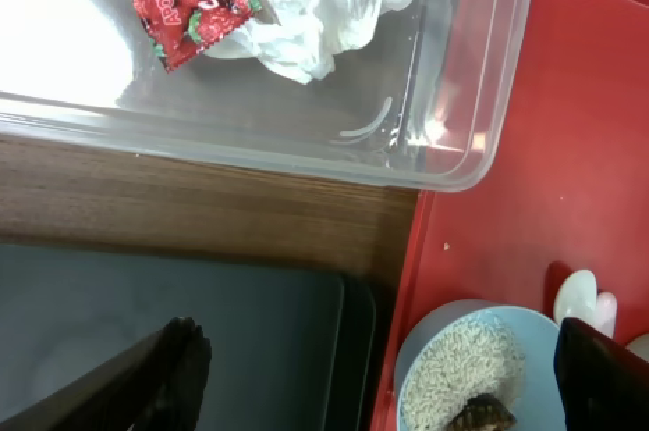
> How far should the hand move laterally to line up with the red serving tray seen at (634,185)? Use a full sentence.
The side offset from the fingertips to the red serving tray works out to 18.5 cm to the right.
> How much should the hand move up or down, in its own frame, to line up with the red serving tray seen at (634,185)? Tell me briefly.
The gripper should go 7.5 cm down.
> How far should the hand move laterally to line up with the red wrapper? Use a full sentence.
The side offset from the fingertips to the red wrapper works out to 8.9 cm to the left.
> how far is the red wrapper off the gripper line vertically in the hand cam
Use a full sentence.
Relative to where the jaws point in the wrist view, the red wrapper is 5.5 cm up.
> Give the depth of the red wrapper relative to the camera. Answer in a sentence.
The camera's distance to the red wrapper comes out to 21.4 cm.
